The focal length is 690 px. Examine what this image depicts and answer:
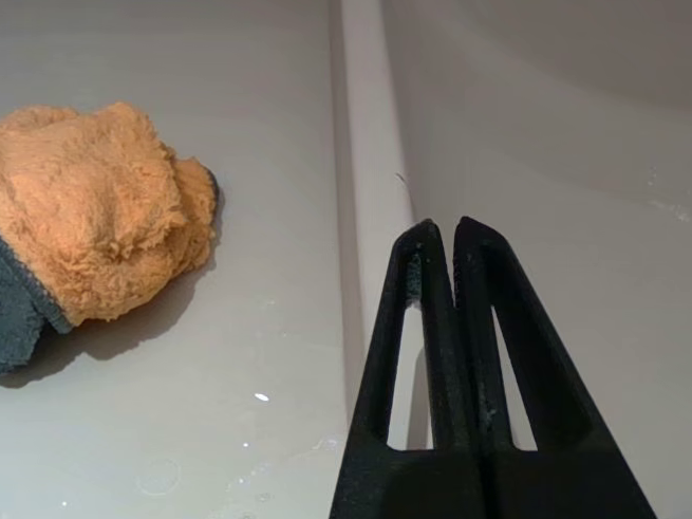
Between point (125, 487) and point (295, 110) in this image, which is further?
point (295, 110)

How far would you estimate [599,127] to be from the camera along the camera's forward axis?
386 millimetres

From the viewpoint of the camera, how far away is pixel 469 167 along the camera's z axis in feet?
1.09

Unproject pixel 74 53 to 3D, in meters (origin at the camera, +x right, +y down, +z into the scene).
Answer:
(-0.136, -0.104, 0.356)

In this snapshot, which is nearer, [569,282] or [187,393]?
[187,393]

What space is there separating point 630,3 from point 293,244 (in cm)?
25.1

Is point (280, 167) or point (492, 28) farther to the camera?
point (492, 28)

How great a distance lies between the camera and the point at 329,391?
218 millimetres

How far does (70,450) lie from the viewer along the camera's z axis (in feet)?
0.68

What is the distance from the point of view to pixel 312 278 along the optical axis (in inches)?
9.84

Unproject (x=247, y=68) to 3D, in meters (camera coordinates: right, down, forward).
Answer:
(-0.048, -0.095, 0.345)

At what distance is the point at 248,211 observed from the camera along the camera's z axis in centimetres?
27.5

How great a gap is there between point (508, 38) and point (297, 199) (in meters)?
0.18

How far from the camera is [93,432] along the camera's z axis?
21.0cm

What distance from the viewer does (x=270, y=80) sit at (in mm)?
338

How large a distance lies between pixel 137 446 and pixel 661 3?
13.86 inches

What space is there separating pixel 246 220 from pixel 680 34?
279 mm
